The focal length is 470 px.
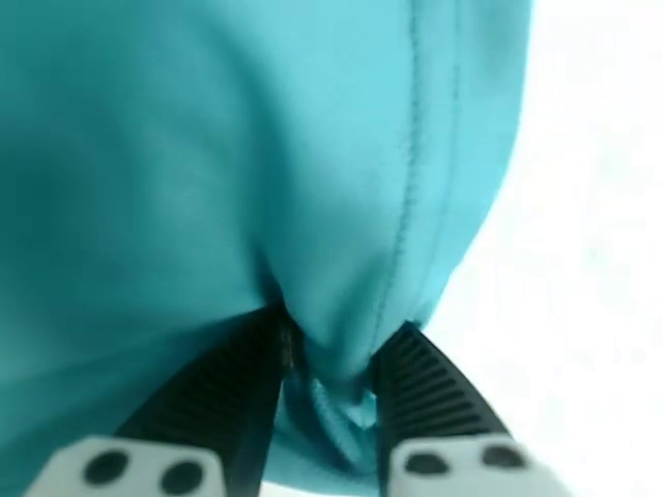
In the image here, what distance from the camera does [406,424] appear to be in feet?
0.287

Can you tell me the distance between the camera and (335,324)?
124 mm

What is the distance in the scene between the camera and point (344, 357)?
0.399 feet

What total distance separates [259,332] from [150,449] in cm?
4.6

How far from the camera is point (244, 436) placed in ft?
0.282

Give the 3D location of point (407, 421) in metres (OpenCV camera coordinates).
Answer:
(0.012, 0.033, 0.088)

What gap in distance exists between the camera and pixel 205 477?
7.0cm

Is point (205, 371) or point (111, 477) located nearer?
point (111, 477)

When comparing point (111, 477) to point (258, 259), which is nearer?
point (111, 477)

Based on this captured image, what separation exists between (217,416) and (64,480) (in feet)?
0.088

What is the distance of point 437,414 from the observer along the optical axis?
90mm

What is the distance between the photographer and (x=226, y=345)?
11.1 cm

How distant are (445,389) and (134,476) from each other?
59 mm

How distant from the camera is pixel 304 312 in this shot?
126 mm

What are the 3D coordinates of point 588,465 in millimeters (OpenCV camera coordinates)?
(90, 79, 170)

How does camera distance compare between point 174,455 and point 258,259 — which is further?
point 258,259

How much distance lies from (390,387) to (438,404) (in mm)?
10
